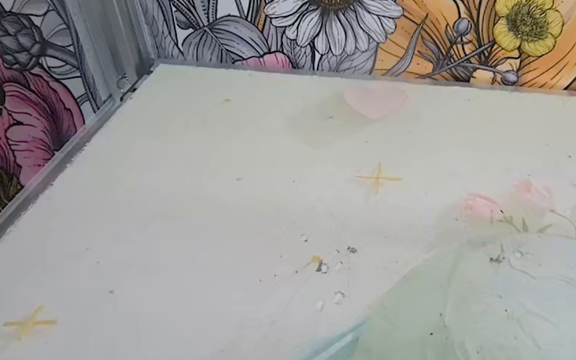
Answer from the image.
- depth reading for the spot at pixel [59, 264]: 0.307 meters
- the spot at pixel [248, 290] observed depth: 0.273 meters
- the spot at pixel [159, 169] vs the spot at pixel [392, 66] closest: the spot at pixel [159, 169]
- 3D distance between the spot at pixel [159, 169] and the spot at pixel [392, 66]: 0.224 meters
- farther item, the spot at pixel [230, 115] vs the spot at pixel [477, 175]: the spot at pixel [230, 115]
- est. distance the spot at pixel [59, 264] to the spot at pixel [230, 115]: 0.154 meters
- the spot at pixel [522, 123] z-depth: 0.359 meters
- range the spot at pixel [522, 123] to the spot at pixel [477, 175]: 0.076 meters
